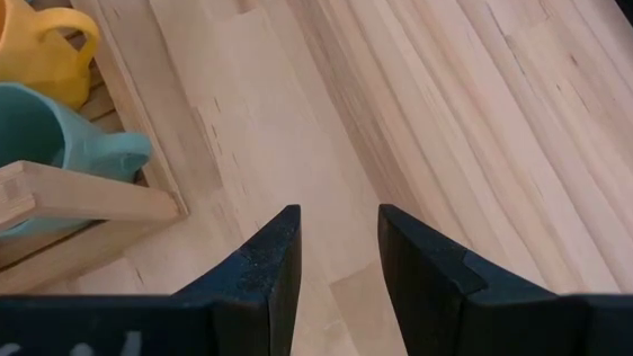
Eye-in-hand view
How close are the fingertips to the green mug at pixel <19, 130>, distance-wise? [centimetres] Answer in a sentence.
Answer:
The gap between the jaw tips and the green mug at pixel <19, 130> is about 23.8 centimetres.
